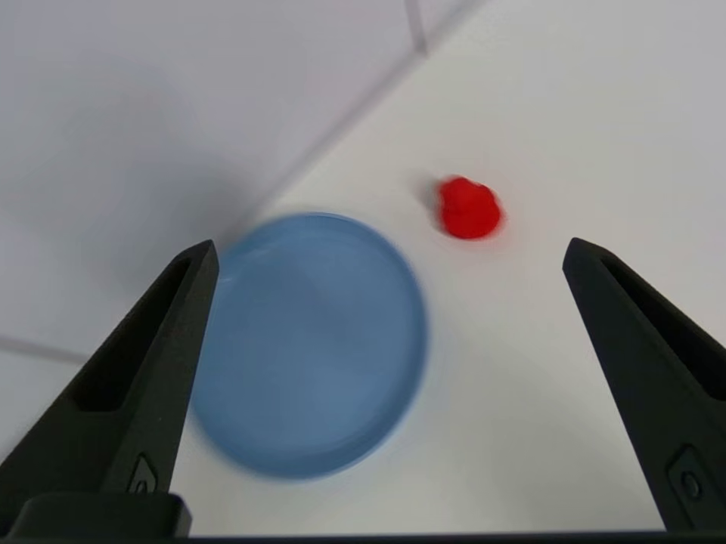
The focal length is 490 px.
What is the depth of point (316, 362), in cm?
37.7
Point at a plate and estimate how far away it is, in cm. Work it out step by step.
Location: (311, 344)
Opposite edges: (288, 478), (342, 216)
Apparent span = sqrt((342 - 288)^2 + (478 - 216)^2) = 268 px
Actual span: about 19.9 cm
Depth = focal length * actual span / apparent span = 490 * 19.9 / 268 = 36.4 cm
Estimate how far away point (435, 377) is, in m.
0.353
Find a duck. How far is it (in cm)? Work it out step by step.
Location: (469, 208)
Opposite edges: (435, 209), (501, 207)
Apparent span = sqrt((501 - 435)^2 + (209 - 207)^2) = 66 px
Actual span: about 4.9 cm
Depth = focal length * actual span / apparent span = 490 * 4.9 / 66 = 36.4 cm
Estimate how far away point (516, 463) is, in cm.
32.0
